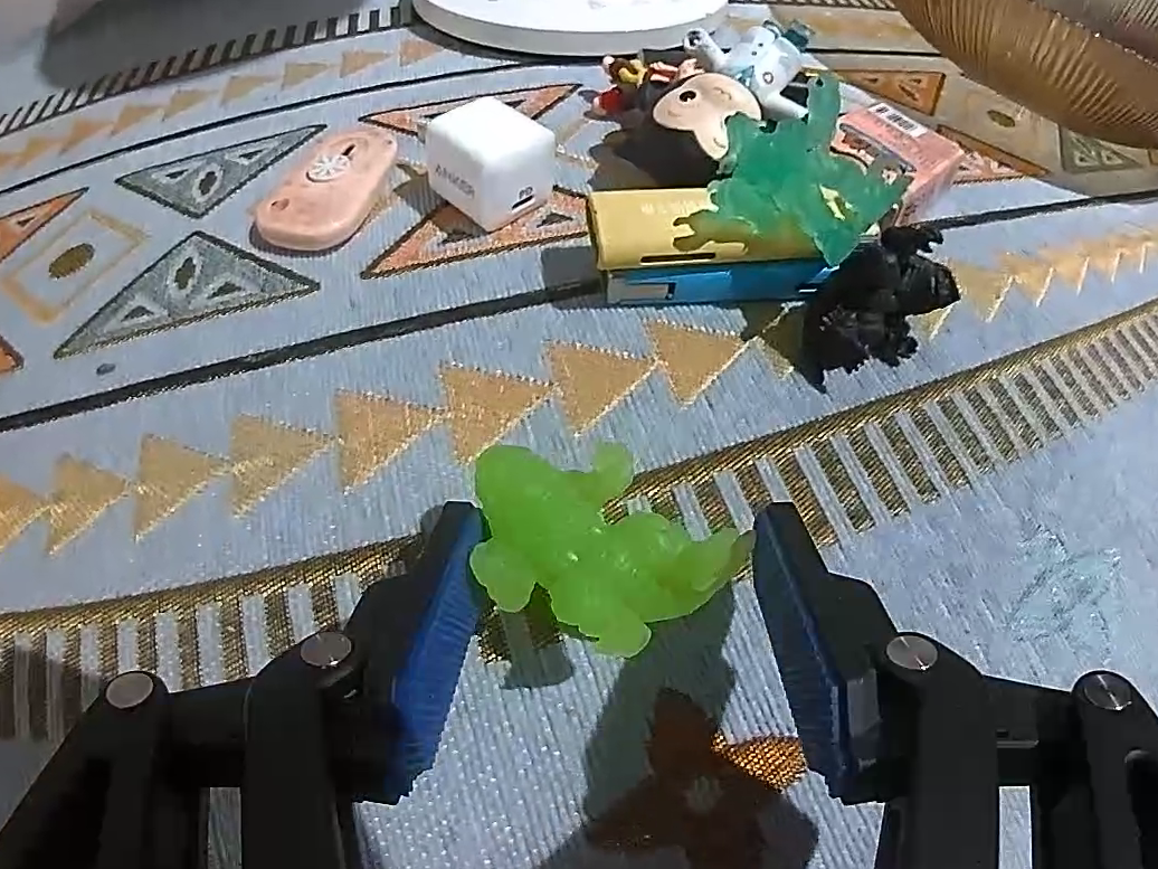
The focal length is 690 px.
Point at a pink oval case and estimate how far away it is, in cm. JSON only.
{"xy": [320, 202], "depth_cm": 18.4}
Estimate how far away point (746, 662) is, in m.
0.122
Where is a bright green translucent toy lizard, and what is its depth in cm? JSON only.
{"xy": [618, 576], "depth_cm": 11.1}
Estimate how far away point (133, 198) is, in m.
0.197
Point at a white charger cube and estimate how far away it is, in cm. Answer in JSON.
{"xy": [487, 158], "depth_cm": 17.8}
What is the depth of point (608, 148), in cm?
22.9
